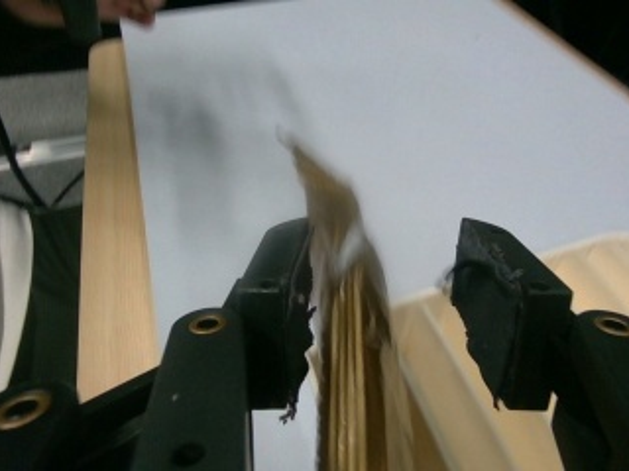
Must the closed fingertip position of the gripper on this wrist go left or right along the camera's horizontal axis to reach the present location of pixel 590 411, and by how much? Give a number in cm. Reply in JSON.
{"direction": "right", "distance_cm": 2.5}

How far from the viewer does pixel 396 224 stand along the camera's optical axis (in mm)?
334

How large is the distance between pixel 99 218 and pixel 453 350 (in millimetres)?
308

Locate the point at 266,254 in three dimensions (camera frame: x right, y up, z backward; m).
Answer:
(-0.010, -0.004, -0.089)

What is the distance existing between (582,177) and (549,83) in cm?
14.7

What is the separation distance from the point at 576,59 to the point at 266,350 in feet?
1.827

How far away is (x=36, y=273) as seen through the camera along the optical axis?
36.8 centimetres

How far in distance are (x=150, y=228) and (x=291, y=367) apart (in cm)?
29.3

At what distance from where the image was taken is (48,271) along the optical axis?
1.217ft

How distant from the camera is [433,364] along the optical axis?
0.674 feet

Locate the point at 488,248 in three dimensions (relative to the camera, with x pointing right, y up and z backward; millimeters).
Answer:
(36, -3, -86)

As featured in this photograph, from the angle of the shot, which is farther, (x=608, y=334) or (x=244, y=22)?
(x=244, y=22)

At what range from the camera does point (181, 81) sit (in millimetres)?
474

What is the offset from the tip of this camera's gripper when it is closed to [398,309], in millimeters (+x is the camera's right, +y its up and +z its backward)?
(30, -32, -121)

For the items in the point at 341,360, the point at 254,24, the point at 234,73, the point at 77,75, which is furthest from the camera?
the point at 77,75

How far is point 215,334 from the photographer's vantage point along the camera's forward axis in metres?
0.069

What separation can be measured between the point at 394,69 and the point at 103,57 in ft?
1.182

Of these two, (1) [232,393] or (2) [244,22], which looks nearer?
(1) [232,393]

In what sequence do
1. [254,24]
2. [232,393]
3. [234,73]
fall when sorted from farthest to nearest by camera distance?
[254,24] > [234,73] > [232,393]

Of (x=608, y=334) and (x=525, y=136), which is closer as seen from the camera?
(x=608, y=334)

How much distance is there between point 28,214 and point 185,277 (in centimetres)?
21.3

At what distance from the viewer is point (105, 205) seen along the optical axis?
383 mm

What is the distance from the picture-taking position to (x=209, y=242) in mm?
333

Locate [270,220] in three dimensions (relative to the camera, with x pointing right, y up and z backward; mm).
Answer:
(-35, 12, -343)

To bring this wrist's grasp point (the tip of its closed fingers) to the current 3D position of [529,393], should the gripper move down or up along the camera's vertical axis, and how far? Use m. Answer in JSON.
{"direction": "down", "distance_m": 0.020}

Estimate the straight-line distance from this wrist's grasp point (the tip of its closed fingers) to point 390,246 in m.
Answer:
0.214

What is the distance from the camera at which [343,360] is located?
0.087 meters
